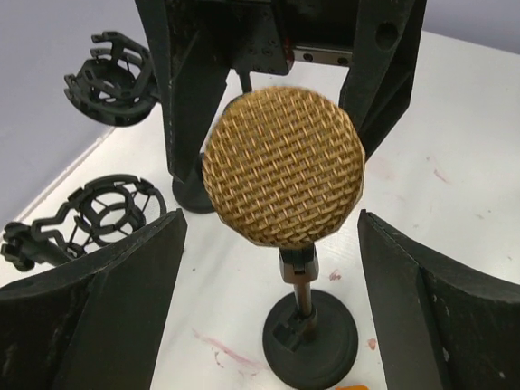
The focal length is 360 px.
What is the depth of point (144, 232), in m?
0.12
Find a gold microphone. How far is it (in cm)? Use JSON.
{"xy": [285, 155], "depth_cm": 10.4}
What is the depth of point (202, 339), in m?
0.44
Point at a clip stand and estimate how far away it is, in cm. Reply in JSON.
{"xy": [311, 349], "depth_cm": 41.7}
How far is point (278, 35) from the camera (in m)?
0.18
